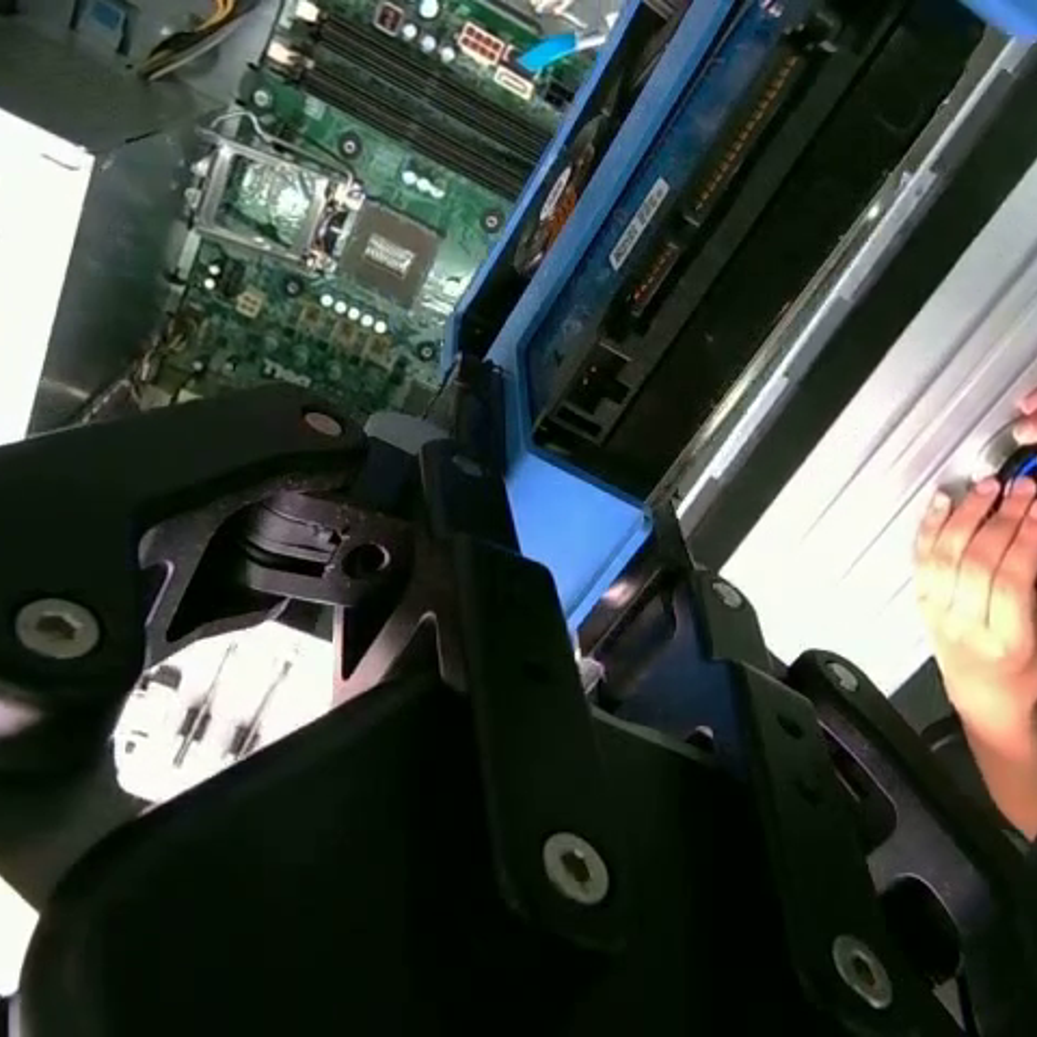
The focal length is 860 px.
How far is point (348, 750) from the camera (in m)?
0.072
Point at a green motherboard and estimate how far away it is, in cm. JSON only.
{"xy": [387, 130], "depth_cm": 38.7}
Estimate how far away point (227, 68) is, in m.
0.389
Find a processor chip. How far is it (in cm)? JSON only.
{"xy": [392, 249], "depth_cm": 41.8}
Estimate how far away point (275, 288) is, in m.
0.429
